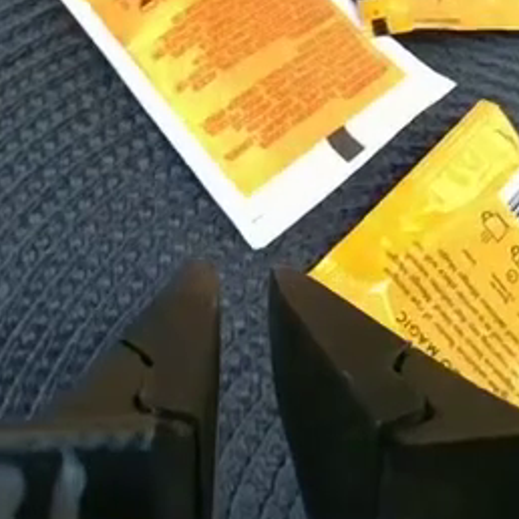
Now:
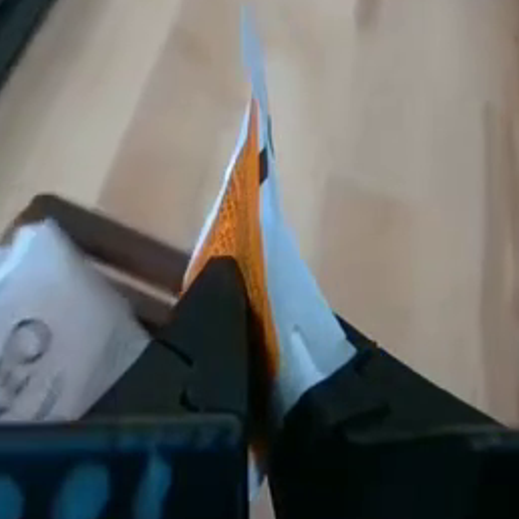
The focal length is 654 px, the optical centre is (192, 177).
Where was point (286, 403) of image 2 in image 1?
on the gripper
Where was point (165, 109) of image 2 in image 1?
out of view
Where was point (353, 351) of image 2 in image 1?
on the gripper
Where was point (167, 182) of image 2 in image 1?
out of view
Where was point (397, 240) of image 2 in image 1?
out of view
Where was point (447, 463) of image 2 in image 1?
on the gripper
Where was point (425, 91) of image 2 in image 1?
out of view
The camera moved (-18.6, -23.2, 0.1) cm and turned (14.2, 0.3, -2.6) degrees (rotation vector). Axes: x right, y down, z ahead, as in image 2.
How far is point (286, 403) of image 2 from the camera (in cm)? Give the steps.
Same point in image 1: it moves with the camera, so can't triangulate
Depth by eye ≈ 7.7 cm
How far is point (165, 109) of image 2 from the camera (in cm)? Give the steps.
Same point in image 1: out of view, so can't triangulate
Depth by eye ≈ 28.1 cm
